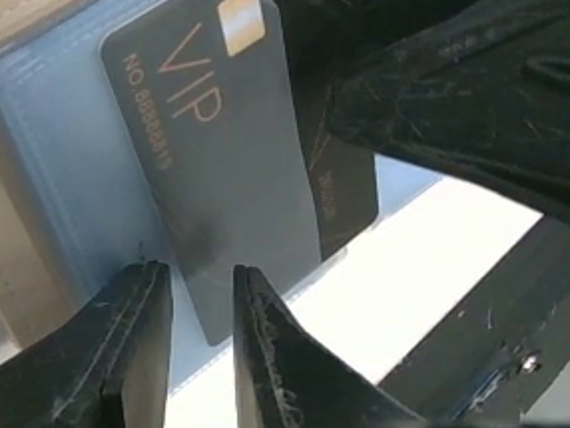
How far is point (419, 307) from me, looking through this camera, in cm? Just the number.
26.0
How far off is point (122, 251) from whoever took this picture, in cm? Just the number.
14.3
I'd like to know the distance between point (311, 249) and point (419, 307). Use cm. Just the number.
8.8
